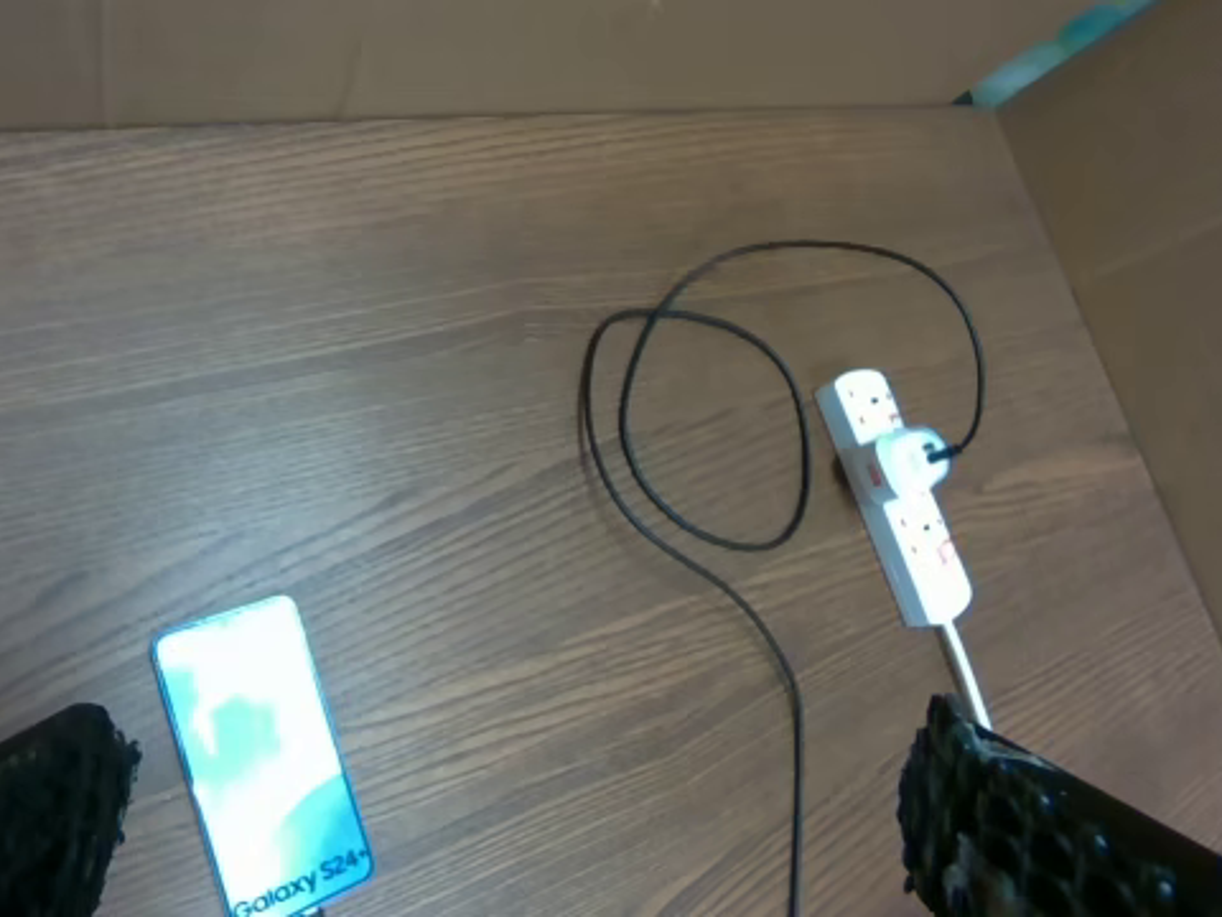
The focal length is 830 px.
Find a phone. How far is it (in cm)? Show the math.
Position in the image: (250, 722)
Edge pixels: (190, 785), (333, 741)
Span in the image = √((333 - 190)² + (785 - 741)²) = 150 px
True span ≈ 7.4 cm
Distance from the camera = focal length · true span / span in the image = 830 · 7.4 / 150 = 40.9 cm
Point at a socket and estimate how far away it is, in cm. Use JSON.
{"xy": [922, 569], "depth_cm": 64.8}
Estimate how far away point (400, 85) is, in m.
0.552
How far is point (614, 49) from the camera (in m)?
0.593
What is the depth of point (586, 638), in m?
0.542
